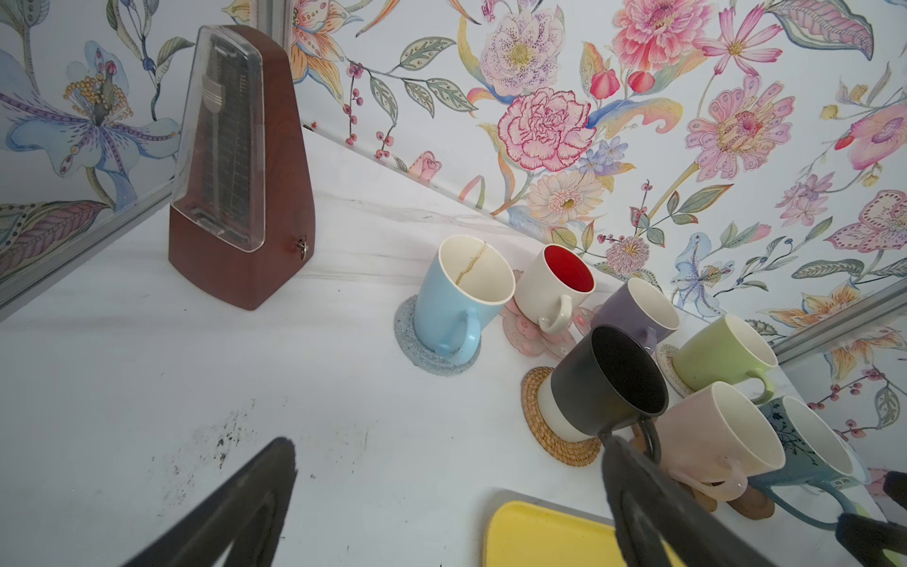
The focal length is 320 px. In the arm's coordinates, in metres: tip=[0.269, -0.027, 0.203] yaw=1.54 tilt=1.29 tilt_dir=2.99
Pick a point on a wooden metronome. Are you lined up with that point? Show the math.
Wooden metronome: pixel (235, 171)
Where the gripper would land if lowered vertically: (337, 556)
Gap right in the image ≈ -0.141 m
Gap up in the image ≈ 0.191 m
Image right, in the arm's axes = (cos(yaw), sin(yaw)) = (cos(1.54), sin(1.54)) = (0.031, 1.000)
Image up, in the arm's axes = (-sin(yaw), cos(yaw)) = (-1.000, 0.031)
Move = gap right × image right + gap up × image up = -0.141 × (0.031, 1.000) + 0.191 × (-1.000, 0.031) = (-0.195, -0.135) m
Target = tip + move = (0.269, -0.027) + (-0.195, -0.135) = (0.074, -0.162) m
Distance to move = √((-0.195)² + (-0.135)²) = 0.237 m
Lined up (within 0.02 m)? 0.237 ≥ 0.02, so no
